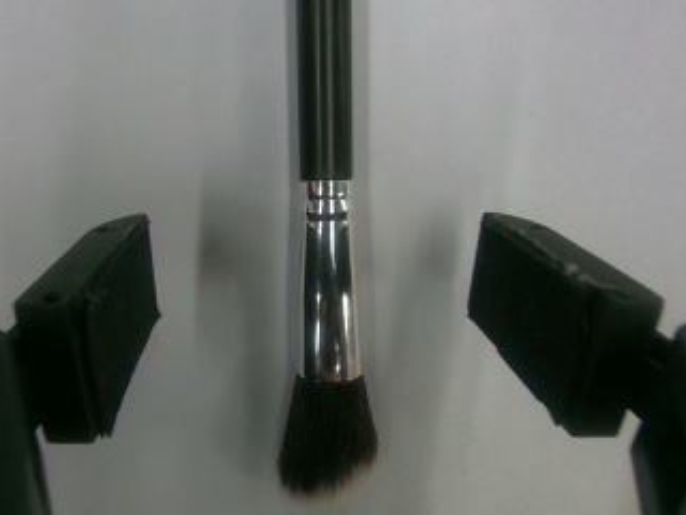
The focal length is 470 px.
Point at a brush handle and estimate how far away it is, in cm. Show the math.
Pixel: (316, 71)
Edges: (298, 90), (350, 89)
Size in pixels = sqrt((350 - 298)^2 + (90 - 89)^2) = 52 px
True size: about 1.1 cm
Depth = focal length * true size / size in pixels = 470 * 1.1 / 52 = 9.9 cm
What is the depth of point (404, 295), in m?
0.116
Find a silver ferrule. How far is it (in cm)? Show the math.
Pixel: (326, 271)
Edges: (322, 180), (331, 380)
Size in pixels = sqrt((331 - 322)^2 + (380 - 180)^2) = 200 px
True size: about 4.3 cm
Depth = focal length * true size / size in pixels = 470 * 4.3 / 200 = 10.1 cm
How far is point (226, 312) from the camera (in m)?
0.116
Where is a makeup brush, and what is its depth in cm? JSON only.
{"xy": [329, 445], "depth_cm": 10.6}
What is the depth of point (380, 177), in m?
0.111
